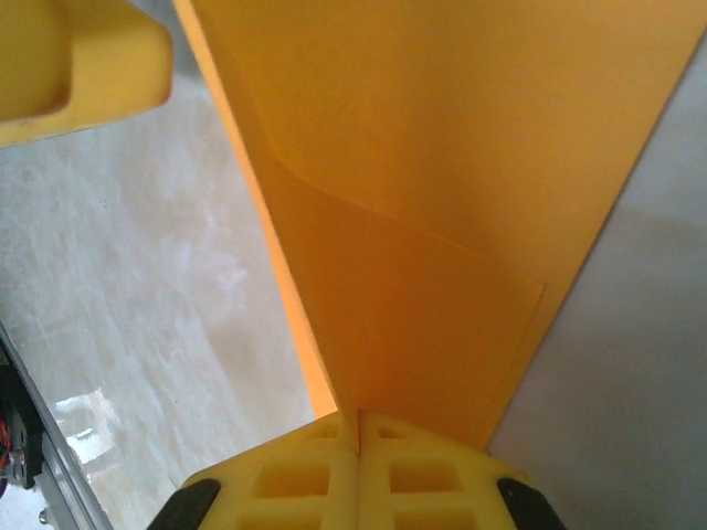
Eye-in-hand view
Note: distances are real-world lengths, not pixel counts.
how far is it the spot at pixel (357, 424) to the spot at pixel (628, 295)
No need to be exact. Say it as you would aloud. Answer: five centimetres
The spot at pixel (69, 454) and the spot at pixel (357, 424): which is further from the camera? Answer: the spot at pixel (69, 454)
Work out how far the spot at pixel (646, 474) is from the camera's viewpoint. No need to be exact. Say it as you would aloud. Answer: seven centimetres
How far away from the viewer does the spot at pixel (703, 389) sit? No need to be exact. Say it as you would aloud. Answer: six centimetres
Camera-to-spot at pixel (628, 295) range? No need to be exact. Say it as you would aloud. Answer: seven centimetres
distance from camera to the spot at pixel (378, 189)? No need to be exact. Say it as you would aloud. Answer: nine centimetres
